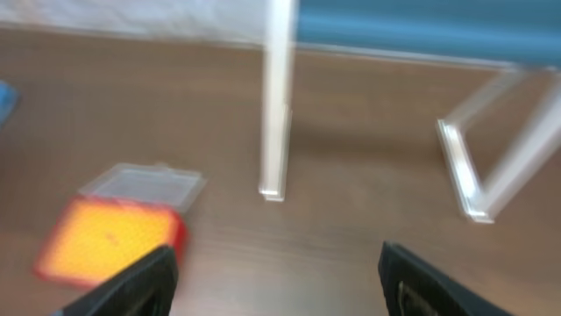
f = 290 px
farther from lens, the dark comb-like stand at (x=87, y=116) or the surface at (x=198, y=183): Not visible
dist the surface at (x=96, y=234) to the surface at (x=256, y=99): 31.5 cm
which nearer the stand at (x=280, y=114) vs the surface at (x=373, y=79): The stand at (x=280, y=114)
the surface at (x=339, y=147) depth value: 45.8 cm
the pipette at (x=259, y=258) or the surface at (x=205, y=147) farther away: No pipette in view
